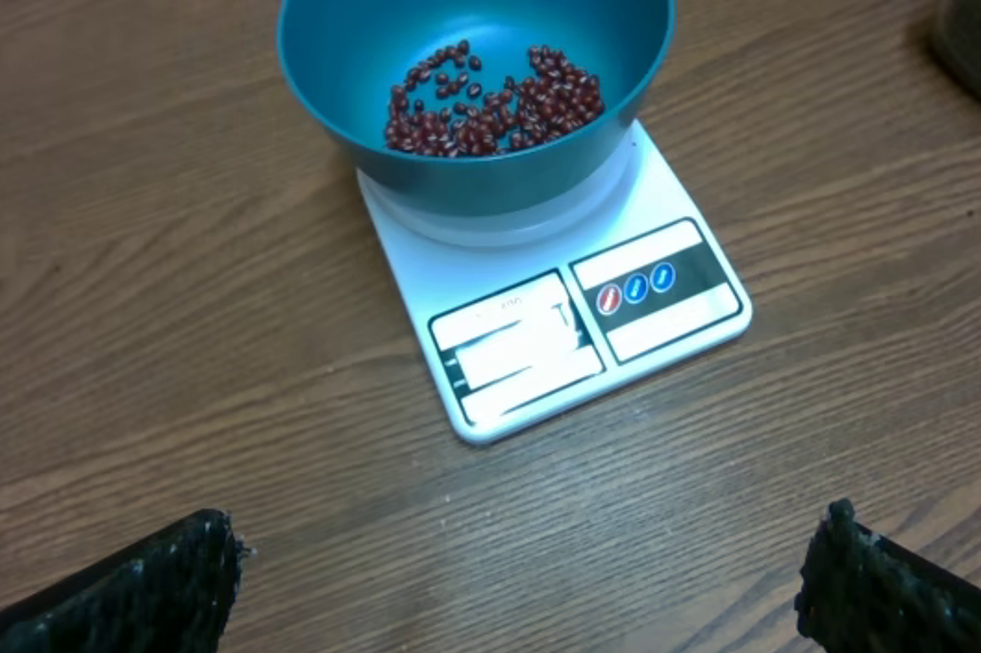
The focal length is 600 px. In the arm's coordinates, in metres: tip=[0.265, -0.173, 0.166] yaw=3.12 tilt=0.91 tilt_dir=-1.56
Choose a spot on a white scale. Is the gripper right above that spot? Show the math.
White scale: at (569, 293)
Going straight down, the gripper lands at: (539, 597)
Error right in the picture ≈ 0.014 m
Error up in the picture ≈ 0.132 m
Picture right, in the arm's axes = (cos(yaw), sin(yaw)) = (cos(3.12), sin(3.12)) = (-1.000, 0.022)
Picture up, in the arm's axes = (-sin(yaw), cos(yaw)) = (-0.022, -1.000)
Move = error right × picture right + error up × picture up = 0.014 × (-1.000, 0.022) + 0.132 × (-0.022, -1.000) = (-0.017, -0.132) m
Goal = tip + move = (0.265, -0.173) + (-0.017, -0.132) = (0.248, -0.305) m
Length of the move = √((-0.017)² + (-0.132)²) = 0.133 m
Lined up (within 0.02 m)? 0.133 ≥ 0.02, so no
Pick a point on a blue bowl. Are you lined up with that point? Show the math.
Blue bowl: at (354, 45)
Going straight down, the gripper lands at: (539, 597)
Error right in the picture ≈ -0.091 m
Error up in the picture ≈ 0.242 m
Picture right, in the arm's axes = (cos(yaw), sin(yaw)) = (cos(3.12), sin(3.12)) = (-1.000, 0.022)
Picture up, in the arm's axes = (-sin(yaw), cos(yaw)) = (-0.022, -1.000)
Move = error right × picture right + error up × picture up = -0.091 × (-1.000, 0.022) + 0.242 × (-0.022, -1.000) = (0.086, -0.244) m
Goal = tip + move = (0.265, -0.173) + (0.086, -0.244) = (0.351, -0.417) m
Length of the move = √(0.086² + (-0.244)²) = 0.259 m
Lined up (within 0.02 m)? 0.259 ≥ 0.02, so no
